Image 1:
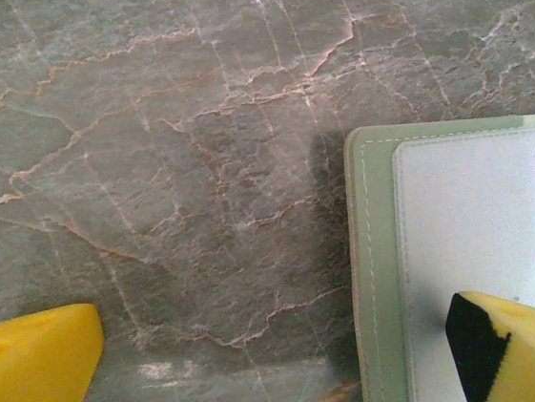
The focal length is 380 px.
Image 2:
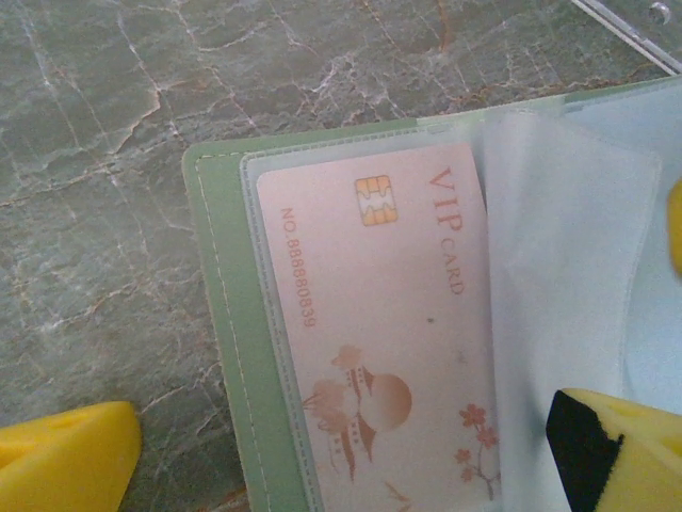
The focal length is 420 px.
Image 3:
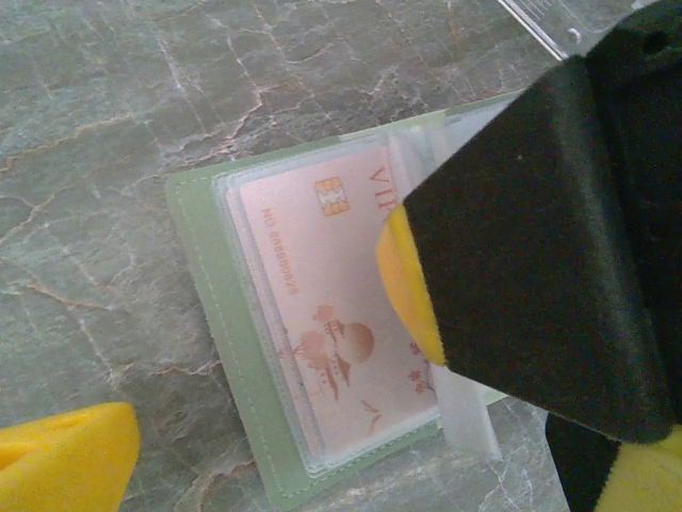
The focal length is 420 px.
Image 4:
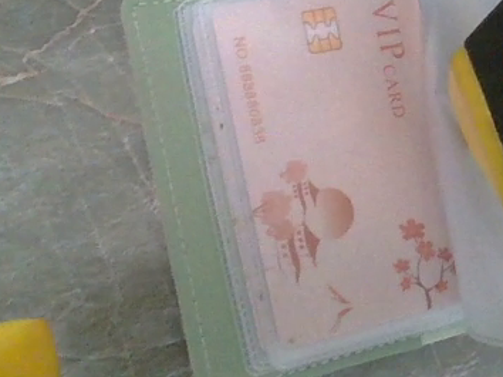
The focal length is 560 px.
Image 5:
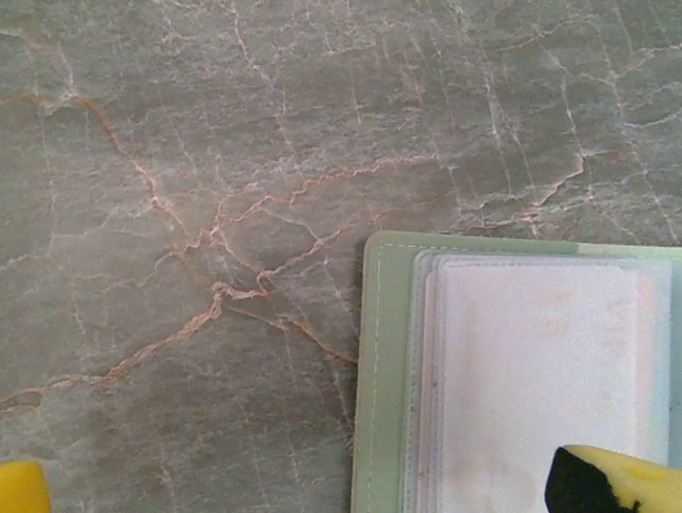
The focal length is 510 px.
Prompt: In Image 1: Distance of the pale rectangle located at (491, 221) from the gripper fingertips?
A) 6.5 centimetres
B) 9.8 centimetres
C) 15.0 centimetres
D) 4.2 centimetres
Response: A

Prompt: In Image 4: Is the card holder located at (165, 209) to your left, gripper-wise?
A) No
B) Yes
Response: B

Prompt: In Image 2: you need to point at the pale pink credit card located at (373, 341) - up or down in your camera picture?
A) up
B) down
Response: A

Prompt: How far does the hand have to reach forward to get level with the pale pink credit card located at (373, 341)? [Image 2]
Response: 0.9 centimetres

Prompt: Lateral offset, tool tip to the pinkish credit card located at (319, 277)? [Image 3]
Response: Left by 0.7 centimetres

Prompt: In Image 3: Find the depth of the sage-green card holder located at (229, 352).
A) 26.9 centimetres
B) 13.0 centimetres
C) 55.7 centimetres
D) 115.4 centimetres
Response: B

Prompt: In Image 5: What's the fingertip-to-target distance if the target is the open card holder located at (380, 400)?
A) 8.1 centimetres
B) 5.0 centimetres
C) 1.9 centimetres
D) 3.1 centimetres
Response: B

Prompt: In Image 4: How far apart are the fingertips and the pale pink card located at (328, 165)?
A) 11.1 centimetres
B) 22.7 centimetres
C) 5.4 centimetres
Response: C

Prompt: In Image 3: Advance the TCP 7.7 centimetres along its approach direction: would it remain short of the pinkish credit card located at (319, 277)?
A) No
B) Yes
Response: A

